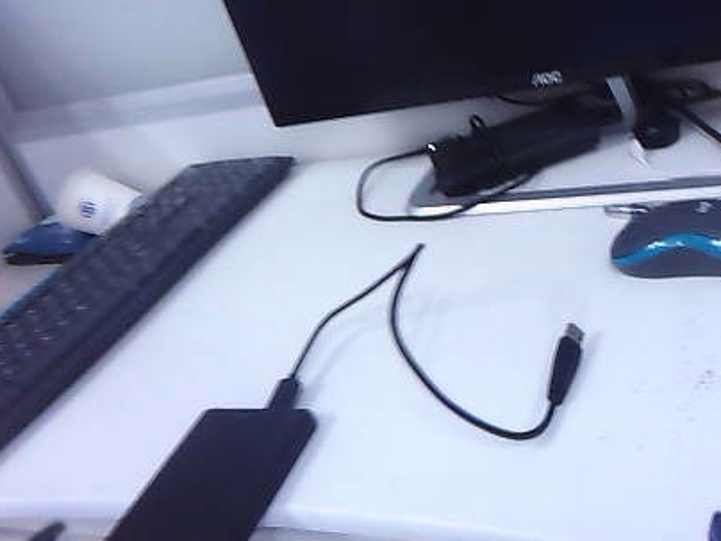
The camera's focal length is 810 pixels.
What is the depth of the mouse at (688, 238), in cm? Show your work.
Real size: about 4.8 cm
Edge pixels: (688, 202), (688, 277)
Size in pixels = 277 - 202 = 75 px
Depth = focal length * real size / size in pixels = 810 * 4.8 / 75 = 51.8 cm
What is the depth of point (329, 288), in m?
0.629
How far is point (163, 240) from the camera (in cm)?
74.7
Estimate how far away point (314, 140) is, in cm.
86.6
